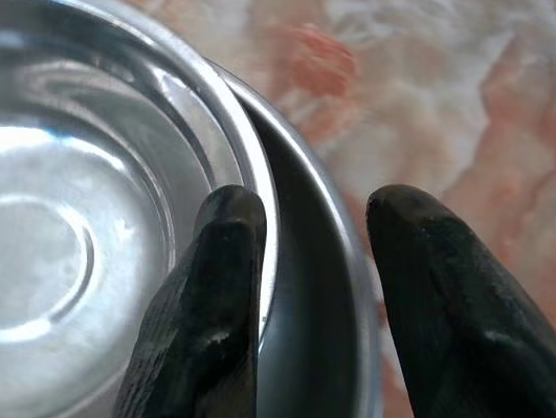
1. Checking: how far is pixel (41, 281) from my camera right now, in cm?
Maybe 12.1 cm.
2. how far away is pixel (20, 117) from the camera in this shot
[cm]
Around 13.9 cm.
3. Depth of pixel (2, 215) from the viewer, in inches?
The depth is 4.9 in.
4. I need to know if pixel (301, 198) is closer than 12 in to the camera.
yes
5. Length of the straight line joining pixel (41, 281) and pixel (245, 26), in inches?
Estimated: 5.6 in.
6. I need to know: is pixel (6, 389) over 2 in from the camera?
yes
